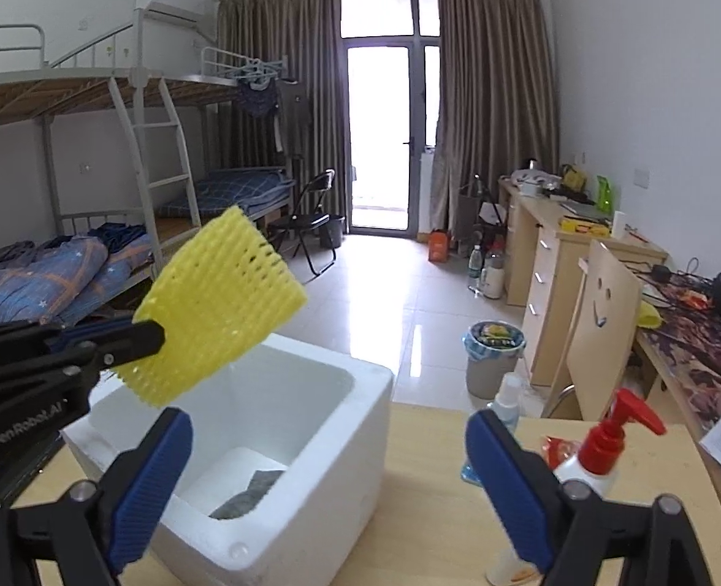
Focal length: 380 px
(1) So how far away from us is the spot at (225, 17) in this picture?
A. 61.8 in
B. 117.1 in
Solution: B
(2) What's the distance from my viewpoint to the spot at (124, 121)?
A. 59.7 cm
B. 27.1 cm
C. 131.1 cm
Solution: C
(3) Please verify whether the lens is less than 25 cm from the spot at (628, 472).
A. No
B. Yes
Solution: A
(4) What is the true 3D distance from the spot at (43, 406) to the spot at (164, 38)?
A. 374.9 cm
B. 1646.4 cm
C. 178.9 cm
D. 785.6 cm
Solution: A
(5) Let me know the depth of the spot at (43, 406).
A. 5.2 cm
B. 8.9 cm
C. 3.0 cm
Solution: B
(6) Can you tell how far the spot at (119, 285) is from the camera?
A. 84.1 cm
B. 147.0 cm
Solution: B
